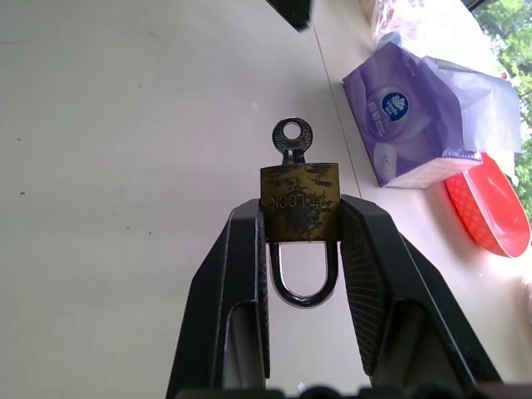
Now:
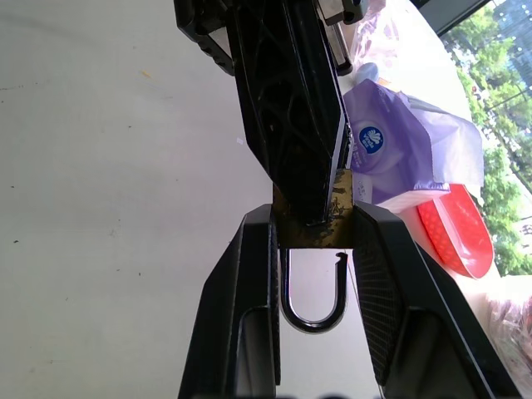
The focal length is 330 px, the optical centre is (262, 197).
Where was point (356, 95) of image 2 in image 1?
[377, 59]
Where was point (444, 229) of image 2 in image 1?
[475, 204]
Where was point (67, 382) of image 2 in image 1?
[75, 334]
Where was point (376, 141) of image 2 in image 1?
[401, 107]
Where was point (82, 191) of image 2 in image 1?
[92, 145]
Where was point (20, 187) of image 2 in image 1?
[29, 137]
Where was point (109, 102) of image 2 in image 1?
[120, 59]
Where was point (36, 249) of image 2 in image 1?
[44, 199]
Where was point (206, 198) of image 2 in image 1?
[221, 160]
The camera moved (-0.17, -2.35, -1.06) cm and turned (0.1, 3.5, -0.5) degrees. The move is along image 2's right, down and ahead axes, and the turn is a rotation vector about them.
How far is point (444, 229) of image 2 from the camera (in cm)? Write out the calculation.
Same point in image 1: (475, 204)
Lens distortion: small
Corrected for the turn = (475, 204) rotated by (-0.1, -3.5, 0.5) degrees = (447, 206)
Disparity in y = 206 - 229 = -23 px
Pixels from centre = 206 - 197 = 9 px
Depth = (focal length × move down - pixels from centre × move ahead) / disparity = (330 × (-2.35) - 9 × (-1.06)) / (-23) = (-775.5 - (-9.54)) / (-23) = -765.96 / (-23) = 33.3 cm
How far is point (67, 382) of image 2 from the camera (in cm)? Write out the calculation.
Same point in image 1: (75, 334)
Lens distortion: small
Corrected for the turn = (75, 334) rotated by (-0.1, -3.5, 0.5) degrees = (46, 338)
Disparity in y = 338 - 382 = -44 px
Pixels from centre = 338 - 197 = 141 px
Depth = (focal length × move down - pixels from centre × move ahead) / disparity = (330 × (-2.35) - 141 × (-1.06)) / (-44) = (-775.5 - (-149.46)) / (-44) = -626.04 / (-44) = 14.2 cm
